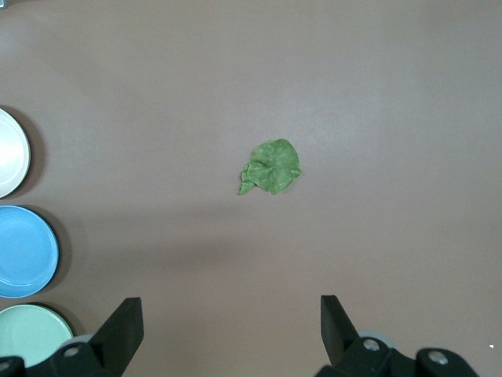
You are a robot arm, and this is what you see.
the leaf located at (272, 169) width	4.4 inches.
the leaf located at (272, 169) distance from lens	24.5 inches.
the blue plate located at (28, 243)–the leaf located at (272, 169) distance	21.3 inches.
